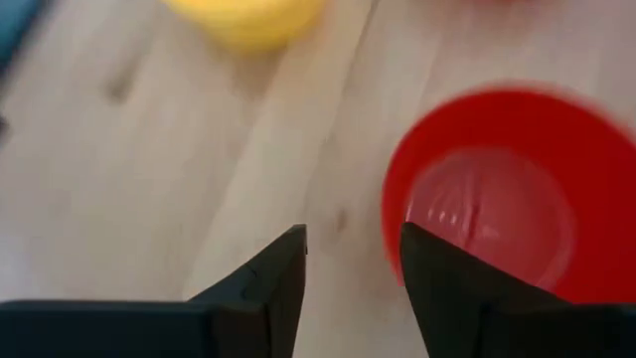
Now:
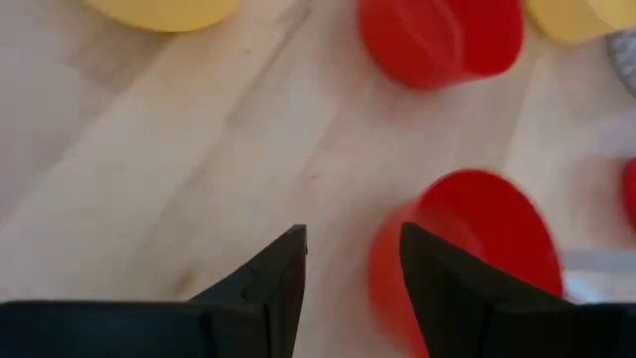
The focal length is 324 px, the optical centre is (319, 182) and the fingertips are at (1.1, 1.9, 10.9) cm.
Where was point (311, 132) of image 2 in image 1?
[417, 77]
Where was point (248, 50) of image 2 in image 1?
[345, 26]
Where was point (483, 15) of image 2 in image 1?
out of view
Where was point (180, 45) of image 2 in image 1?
[292, 49]
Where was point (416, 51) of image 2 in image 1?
out of view
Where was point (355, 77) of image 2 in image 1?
[451, 7]
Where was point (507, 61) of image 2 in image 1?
out of view
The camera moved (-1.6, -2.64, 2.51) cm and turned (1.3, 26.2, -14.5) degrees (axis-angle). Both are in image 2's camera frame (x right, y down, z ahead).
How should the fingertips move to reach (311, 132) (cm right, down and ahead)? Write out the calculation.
In image 1: (417, 77)
Lens distortion: small
Corrected for the turn = (417, 77) rotated by (-1.3, -26.2, 14.5) degrees = (288, 98)
Disparity in y = 98 − 132 = -34 px
Pixels from centre = 98 − 182 = -84 px
Depth = (focal length × move down − pixels from centre × move ahead) ÷ disparity = (324 × (-2.64) − (-84) × 2.51) ÷ (-34) = (-855.36 − (-210.84)) ÷ (-34) = -644.52 ÷ (-34) = 19.0 cm
Right of the camera = (x − centre x) × depth ÷ focal length = (311 − 319) × 19.0 ÷ 324 = -0.5 cm
Down from the camera = (y − centre y) × depth ÷ focal length = (132 − 182) × 19.0 ÷ 324 = -2.9 cm
From the fingertips = (right, down, depth) − fingertips = (-0.5, -2.9, 19.0) − (1.1, 1.9, 10.9) = (-1.6, -4.8, 8.1) cm
If I closed now, would that point be between the fingertips? no
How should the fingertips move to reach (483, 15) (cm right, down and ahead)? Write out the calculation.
In image 1: out of view, so can't triangulate
Depth by eye ≈ 23.7 cm
Right of the camera ≈ 12.2 cm
Down from the camera ≈ -12.4 cm
From the fingertips = (right, down, depth) − fingertips = (12.2, -12.4, 23.7) − (1.1, 1.9, 10.9) = (11.1, -14.3, 12.8) cm
If I closed now, would that point be between the fingertips? no
